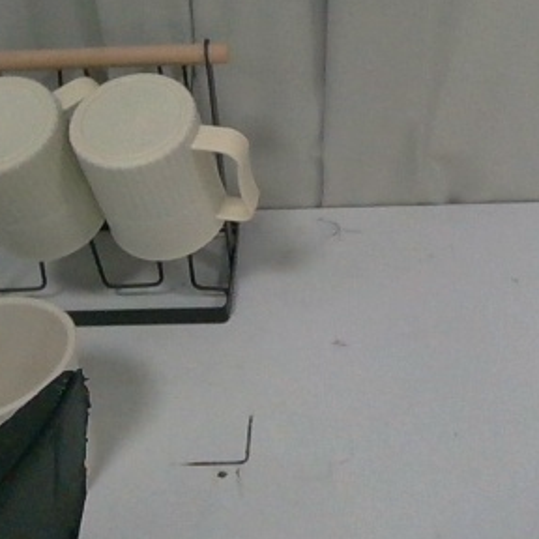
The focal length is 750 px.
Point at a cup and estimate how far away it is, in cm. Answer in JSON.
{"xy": [145, 146], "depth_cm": 42.5}
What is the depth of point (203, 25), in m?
0.537
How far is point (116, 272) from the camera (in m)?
0.561
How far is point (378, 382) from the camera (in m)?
0.470
